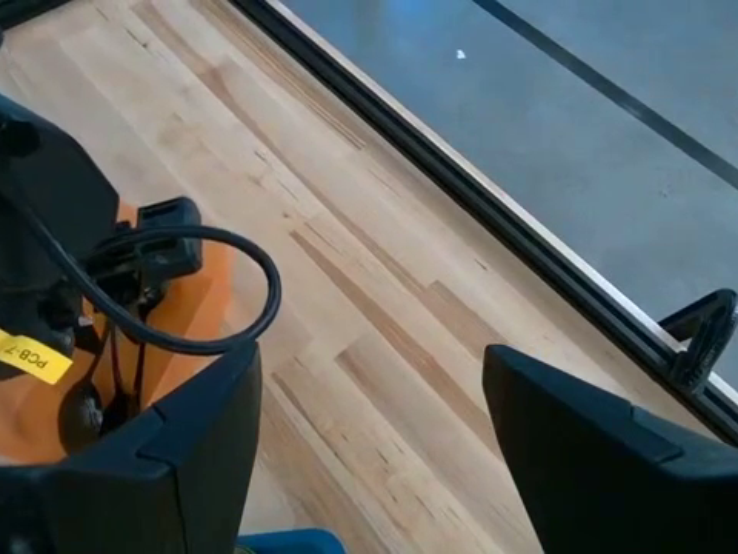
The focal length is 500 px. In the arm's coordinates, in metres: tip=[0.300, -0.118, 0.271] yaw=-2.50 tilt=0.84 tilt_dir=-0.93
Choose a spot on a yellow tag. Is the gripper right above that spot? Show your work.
Yellow tag: at (19, 351)
Where the gripper would land: (352, 481)
Gap right in the image ≈ -0.161 m
Gap up in the image ≈ 0.042 m
Image right, in the arm's axes = (cos(yaw), sin(yaw)) = (cos(-2.50), sin(-2.50)) = (-0.801, -0.598)
Image up, in the arm's axes = (-sin(yaw), cos(yaw)) = (0.598, -0.801)
Move = gap right · image right + gap up · image up = -0.161 · (-0.801, -0.598) + 0.042 · (0.598, -0.801) = (0.154, 0.063) m
New position = tip + move = (0.300, -0.118) + (0.154, 0.063) = (0.454, -0.055) m
Length of the move = √(0.154² + 0.063²) = 0.166 m
Lined up (within 0.02 m)? 0.166 ≥ 0.02, so no
